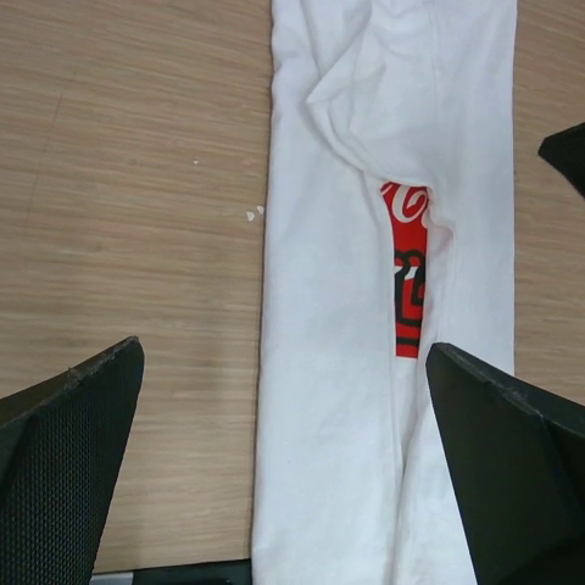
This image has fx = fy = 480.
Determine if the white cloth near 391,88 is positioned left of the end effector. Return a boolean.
False

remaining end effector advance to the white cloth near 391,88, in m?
0.348 meters

